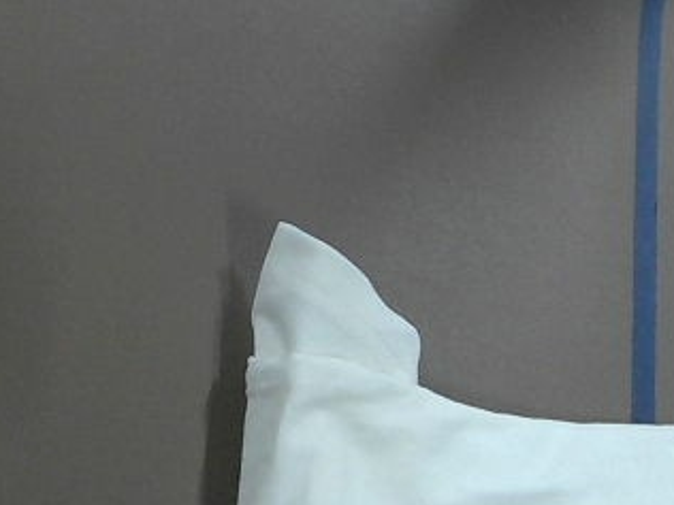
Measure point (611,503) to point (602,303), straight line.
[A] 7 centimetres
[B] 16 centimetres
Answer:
A
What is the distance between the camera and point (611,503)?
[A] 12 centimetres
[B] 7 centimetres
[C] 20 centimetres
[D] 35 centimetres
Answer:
D
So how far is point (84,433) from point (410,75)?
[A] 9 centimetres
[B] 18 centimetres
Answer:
B
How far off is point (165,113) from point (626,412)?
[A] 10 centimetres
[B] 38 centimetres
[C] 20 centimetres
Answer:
C
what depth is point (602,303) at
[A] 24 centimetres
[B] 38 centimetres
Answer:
B
